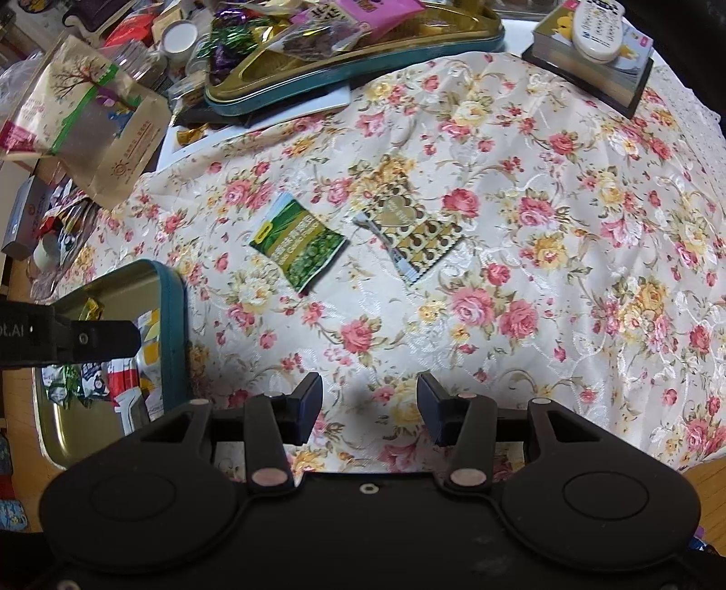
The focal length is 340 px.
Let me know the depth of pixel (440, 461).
200 mm
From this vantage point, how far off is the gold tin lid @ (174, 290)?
256 mm
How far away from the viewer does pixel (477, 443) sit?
68 mm
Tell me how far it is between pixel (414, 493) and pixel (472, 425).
29 mm
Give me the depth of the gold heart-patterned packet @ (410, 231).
219 mm
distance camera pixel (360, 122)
263 mm
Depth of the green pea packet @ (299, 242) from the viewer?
243 mm
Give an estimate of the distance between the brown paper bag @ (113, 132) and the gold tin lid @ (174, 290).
229 mm
